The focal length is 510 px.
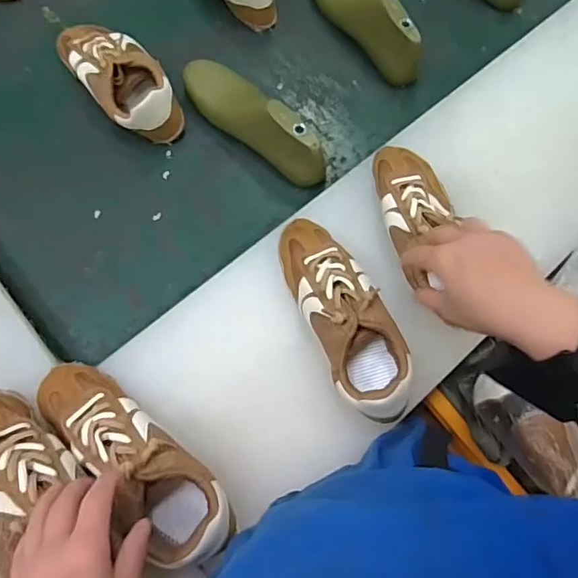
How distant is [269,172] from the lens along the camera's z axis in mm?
652

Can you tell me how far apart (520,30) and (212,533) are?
77.6cm

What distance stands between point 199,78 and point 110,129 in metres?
0.135

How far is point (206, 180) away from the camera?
652 mm

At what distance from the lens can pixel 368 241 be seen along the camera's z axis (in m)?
0.569

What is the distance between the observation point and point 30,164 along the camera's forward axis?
2.146 ft

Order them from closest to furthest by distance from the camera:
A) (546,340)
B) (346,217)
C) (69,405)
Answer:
(546,340) → (69,405) → (346,217)

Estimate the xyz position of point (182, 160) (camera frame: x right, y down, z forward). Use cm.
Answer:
(-13.8, -16.9, 66.1)

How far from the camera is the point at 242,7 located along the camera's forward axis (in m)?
0.706

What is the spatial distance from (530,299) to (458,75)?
0.461 metres

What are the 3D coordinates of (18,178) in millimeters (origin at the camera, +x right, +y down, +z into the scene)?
(-341, -141, 647)

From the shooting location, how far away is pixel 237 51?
0.708 meters

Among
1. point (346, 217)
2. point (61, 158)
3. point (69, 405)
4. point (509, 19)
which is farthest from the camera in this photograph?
point (509, 19)

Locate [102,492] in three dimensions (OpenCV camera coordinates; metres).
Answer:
(-0.129, 0.141, 0.367)

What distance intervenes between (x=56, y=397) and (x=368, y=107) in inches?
20.46

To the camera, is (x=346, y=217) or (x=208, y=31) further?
(x=208, y=31)

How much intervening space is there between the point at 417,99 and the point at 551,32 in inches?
8.40

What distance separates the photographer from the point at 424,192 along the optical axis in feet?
1.793

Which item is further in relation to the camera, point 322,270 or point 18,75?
point 18,75

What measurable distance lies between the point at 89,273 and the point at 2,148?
21.4 centimetres

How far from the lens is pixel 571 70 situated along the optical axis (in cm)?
64.7

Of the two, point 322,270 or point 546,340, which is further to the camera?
point 322,270

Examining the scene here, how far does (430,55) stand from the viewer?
709mm
